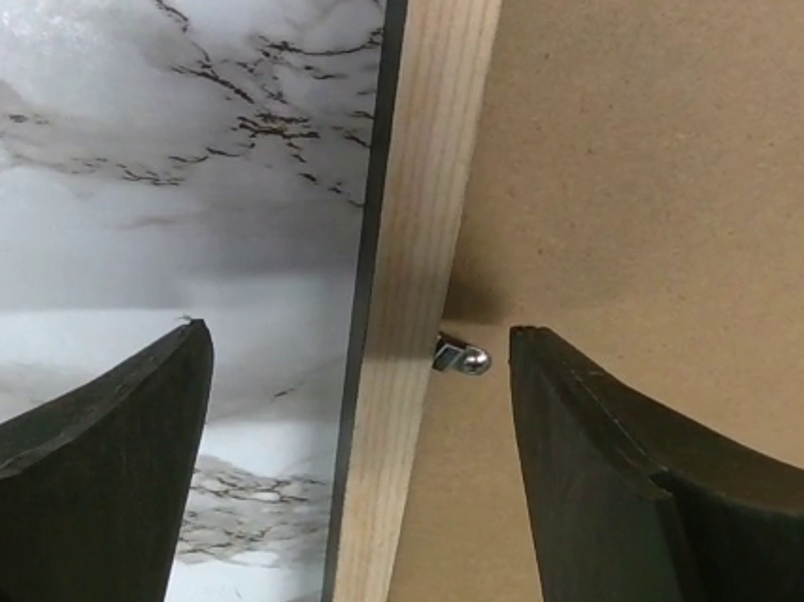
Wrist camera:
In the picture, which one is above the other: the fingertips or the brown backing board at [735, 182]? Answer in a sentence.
In the picture, the brown backing board at [735, 182] is above the fingertips.

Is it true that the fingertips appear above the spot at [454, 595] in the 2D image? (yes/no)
Yes.

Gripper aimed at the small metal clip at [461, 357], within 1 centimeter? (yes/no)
No.

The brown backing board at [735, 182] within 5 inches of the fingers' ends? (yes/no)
Yes.

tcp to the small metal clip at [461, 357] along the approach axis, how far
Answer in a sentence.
Along the tool axis, the small metal clip at [461, 357] sits beyond the tool tip by 7 millimeters.

